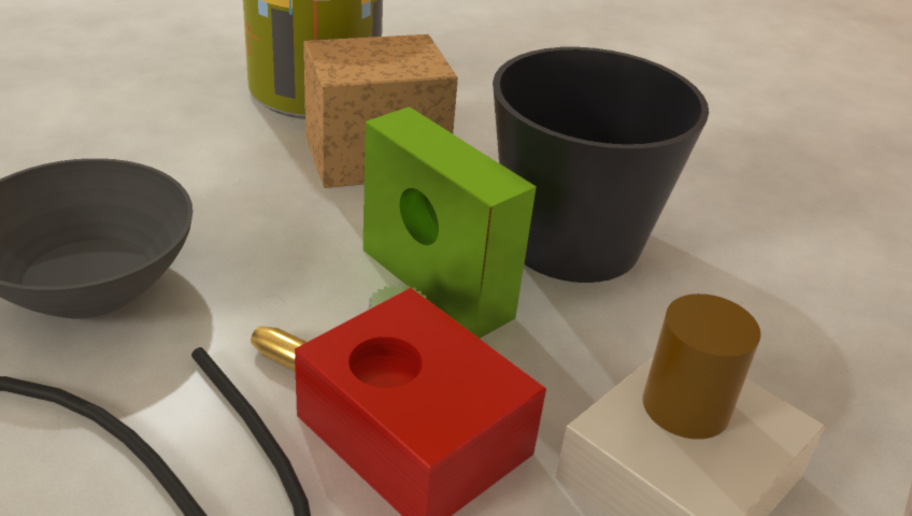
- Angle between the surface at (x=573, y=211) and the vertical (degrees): 10
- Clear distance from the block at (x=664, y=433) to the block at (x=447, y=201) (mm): 64
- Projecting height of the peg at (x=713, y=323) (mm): 37
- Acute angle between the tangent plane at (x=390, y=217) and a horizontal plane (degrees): 90
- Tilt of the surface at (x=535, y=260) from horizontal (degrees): 80
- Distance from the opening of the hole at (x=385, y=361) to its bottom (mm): 8
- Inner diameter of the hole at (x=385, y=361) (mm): 25
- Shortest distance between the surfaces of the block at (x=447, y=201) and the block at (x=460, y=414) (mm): 26
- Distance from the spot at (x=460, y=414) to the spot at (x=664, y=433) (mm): 68
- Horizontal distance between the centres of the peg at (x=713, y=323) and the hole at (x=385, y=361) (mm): 103
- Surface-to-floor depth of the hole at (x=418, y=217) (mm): 13
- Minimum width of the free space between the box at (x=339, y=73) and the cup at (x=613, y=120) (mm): 34
